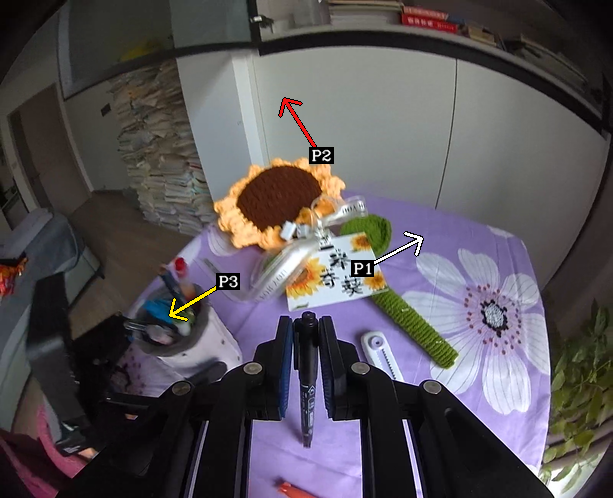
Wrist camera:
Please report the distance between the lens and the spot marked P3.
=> 13.4 centimeters
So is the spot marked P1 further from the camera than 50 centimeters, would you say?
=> No
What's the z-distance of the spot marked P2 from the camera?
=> 52.6 centimeters
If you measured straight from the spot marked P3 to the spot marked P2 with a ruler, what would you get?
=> 61.7 centimeters
